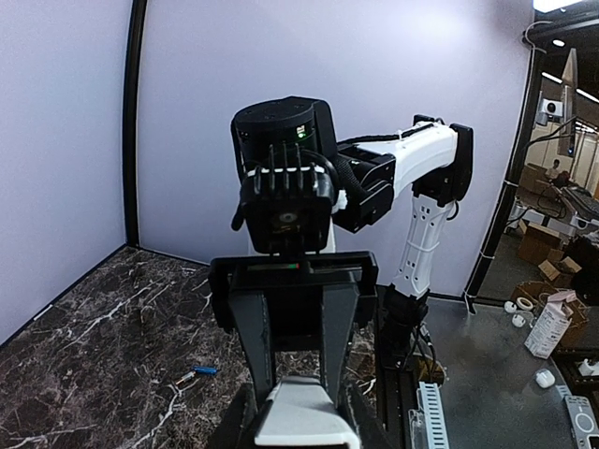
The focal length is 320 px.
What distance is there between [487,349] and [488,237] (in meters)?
0.288

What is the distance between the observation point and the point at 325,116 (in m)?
0.232

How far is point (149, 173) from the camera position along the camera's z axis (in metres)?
0.856

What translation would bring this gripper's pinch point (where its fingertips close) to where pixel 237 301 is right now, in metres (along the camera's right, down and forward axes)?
(-0.032, -0.013, 0.075)

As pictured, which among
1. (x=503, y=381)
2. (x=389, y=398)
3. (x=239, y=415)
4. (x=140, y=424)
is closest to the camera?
(x=239, y=415)

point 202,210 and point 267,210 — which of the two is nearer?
point 267,210

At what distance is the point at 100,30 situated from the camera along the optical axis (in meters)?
0.579

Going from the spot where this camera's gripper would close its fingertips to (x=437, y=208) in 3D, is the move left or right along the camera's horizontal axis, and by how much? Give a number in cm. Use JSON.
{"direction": "right", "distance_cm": 23.0}

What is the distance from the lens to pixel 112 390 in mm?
428

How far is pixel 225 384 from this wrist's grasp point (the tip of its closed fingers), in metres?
0.473

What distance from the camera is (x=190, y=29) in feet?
2.236

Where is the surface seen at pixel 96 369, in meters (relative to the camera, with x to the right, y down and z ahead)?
(-0.344, 0.255, 0.456)

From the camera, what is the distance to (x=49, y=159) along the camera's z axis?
1.781ft

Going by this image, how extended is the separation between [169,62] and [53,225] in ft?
1.638

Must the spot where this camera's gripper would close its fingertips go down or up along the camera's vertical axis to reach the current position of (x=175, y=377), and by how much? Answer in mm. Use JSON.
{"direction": "down", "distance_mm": 207}

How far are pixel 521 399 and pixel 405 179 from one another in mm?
557

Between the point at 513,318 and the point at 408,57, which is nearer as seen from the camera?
the point at 408,57

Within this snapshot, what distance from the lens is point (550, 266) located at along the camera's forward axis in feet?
8.515

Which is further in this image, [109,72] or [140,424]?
[109,72]

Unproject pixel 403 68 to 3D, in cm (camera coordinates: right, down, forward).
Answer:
(25.4, -35.6, 63.9)

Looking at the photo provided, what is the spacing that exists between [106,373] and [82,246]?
38.8 cm

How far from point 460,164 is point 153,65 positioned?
30.29 inches

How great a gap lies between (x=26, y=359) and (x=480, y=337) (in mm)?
992

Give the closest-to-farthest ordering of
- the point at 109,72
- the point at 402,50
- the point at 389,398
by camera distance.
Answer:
the point at 389,398
the point at 402,50
the point at 109,72

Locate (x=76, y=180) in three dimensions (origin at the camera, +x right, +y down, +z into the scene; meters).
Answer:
(-0.517, -0.109, 0.646)

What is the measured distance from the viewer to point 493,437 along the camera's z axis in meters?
0.405

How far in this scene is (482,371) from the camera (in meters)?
0.560
